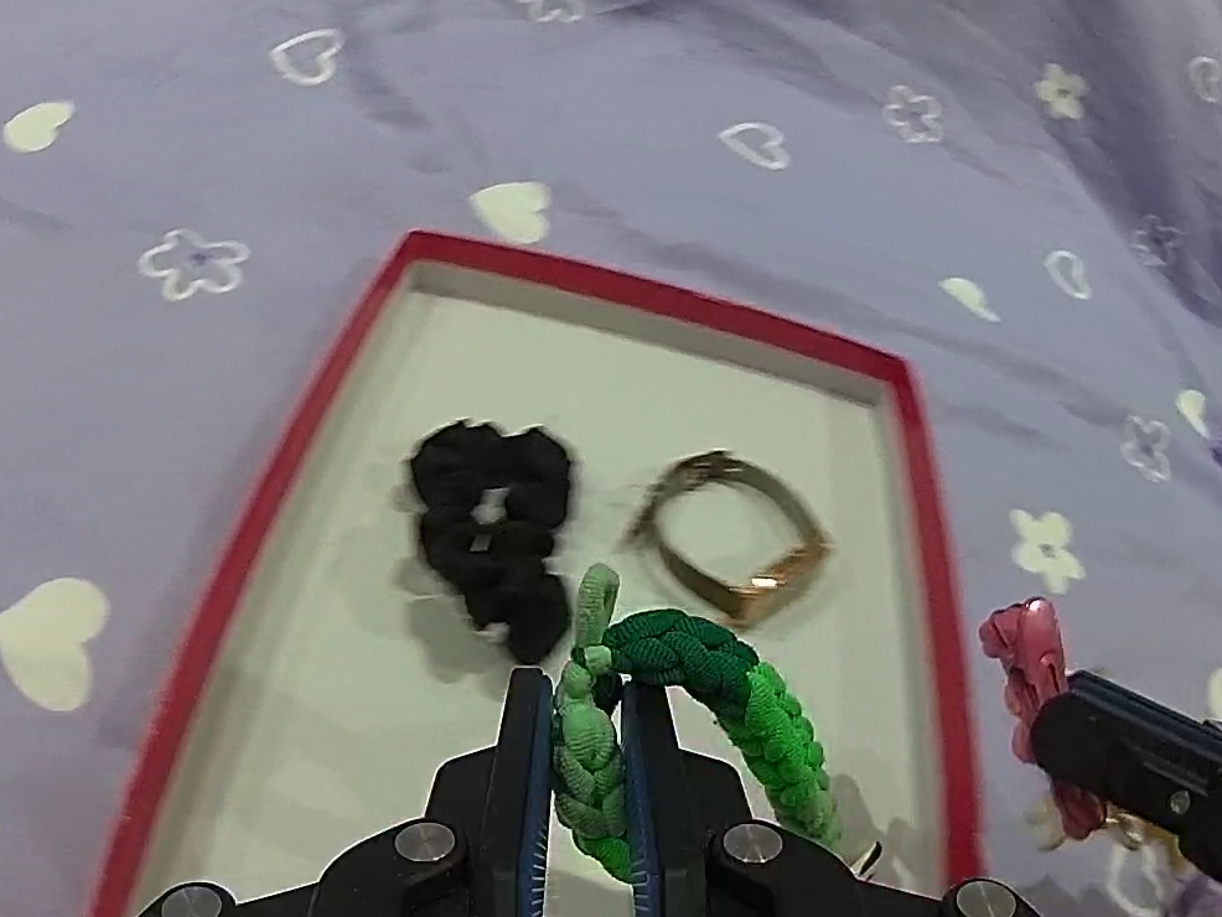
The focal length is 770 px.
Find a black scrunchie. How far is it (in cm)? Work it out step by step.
Pixel: (493, 540)
Endpoints: (417, 541), (559, 545)
Size in pixels = √((559 - 417)² + (545 - 541)²) = 142 px
True size ≈ 4.1 cm
Distance = focal length · true size / size in pixels = 770 · 4.1 / 142 = 22.2 cm
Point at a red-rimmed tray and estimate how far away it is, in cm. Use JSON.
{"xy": [930, 480], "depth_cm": 25.9}
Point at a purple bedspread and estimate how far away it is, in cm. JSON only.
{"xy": [122, 97], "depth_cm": 28.6}
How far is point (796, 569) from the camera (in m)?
0.226
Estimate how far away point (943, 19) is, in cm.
40.0
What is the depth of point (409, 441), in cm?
25.2
